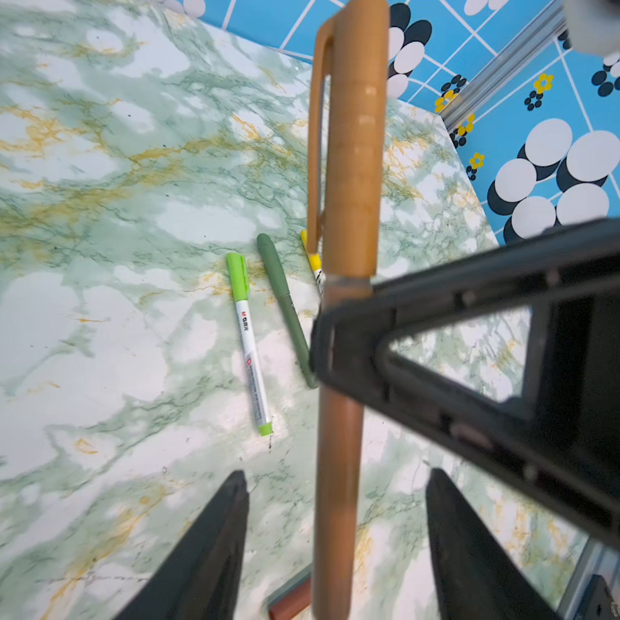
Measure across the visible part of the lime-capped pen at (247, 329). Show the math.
Actual size ~ 13.9 cm
Endpoints: (234, 253), (266, 435)
Apparent size = sqrt((266 - 234)**2 + (435 - 253)**2) = 185 px
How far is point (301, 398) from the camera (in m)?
0.293
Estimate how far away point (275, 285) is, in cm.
31.1
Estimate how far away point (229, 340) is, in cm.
27.5
